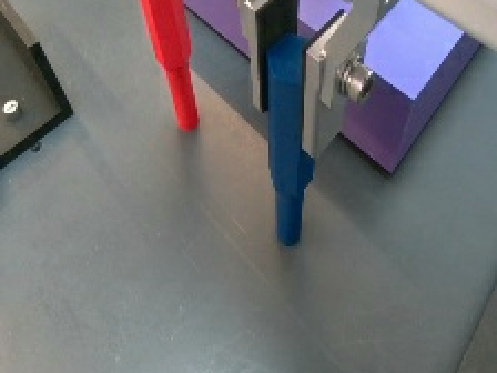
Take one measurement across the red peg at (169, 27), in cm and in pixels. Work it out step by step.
True span ~ 2.2 cm
Edge pixels: (149, 31), (188, 24)
Span in pixels = sqrt((188 - 149)**2 + (31 - 24)**2) = 40 px
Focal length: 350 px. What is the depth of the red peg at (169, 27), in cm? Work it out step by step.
Distance = focal length * true span / span in pixels = 350 * 2.2 / 40 = 19.3 cm
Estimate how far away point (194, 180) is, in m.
0.23
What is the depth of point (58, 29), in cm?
30.3
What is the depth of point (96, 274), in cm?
20.0
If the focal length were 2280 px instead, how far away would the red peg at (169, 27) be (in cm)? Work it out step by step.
Distance = focal length * true span / span in pixels = 2280 * 2.2 / 40 = 125.4 cm
